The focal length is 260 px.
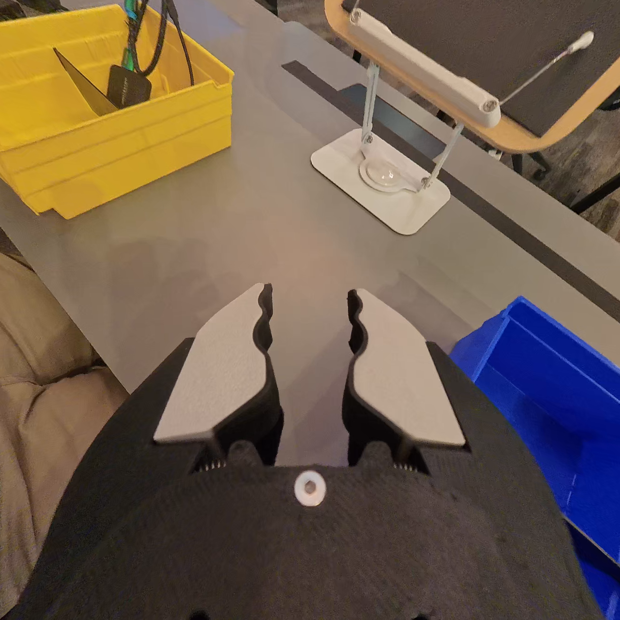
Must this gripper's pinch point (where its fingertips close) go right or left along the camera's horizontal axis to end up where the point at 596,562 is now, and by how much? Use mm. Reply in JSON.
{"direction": "right", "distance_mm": 249}

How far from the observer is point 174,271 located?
33.1 centimetres

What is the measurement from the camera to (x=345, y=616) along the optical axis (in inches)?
1.43

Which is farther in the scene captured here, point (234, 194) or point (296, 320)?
point (234, 194)

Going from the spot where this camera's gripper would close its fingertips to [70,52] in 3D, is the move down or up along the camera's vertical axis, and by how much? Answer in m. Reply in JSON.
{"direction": "up", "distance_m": 0.351}

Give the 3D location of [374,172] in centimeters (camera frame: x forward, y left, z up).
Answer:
(45.2, -11.1, 23.9)

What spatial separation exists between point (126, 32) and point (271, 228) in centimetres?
37.2

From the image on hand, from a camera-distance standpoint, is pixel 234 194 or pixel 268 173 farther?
pixel 268 173

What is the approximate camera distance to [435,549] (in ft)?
0.139

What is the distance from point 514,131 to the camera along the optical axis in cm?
27.8

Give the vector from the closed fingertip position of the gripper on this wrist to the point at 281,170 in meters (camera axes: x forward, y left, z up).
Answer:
(0.293, 0.048, 0.224)

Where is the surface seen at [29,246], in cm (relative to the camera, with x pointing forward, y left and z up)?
(31.5, 34.0, 7.6)

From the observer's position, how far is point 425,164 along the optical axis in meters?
0.502

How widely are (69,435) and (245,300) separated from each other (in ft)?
0.973

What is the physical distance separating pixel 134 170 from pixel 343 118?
400 mm

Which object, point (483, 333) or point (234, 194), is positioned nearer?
point (483, 333)

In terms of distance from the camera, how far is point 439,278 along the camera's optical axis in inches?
15.48

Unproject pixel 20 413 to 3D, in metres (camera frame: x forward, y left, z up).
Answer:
(0.263, 0.293, -0.105)

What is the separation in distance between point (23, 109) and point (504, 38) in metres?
0.614

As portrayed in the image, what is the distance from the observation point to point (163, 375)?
7.6cm

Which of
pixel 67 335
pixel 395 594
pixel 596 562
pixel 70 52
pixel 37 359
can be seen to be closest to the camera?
pixel 395 594

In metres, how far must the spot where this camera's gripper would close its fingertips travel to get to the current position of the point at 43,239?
0.383

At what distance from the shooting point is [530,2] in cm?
25.7

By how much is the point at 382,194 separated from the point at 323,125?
198 millimetres

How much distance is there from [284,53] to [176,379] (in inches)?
31.08

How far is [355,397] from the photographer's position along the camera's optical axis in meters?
0.071

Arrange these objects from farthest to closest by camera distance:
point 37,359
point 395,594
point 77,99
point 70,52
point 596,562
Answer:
point 77,99 → point 70,52 → point 37,359 → point 596,562 → point 395,594
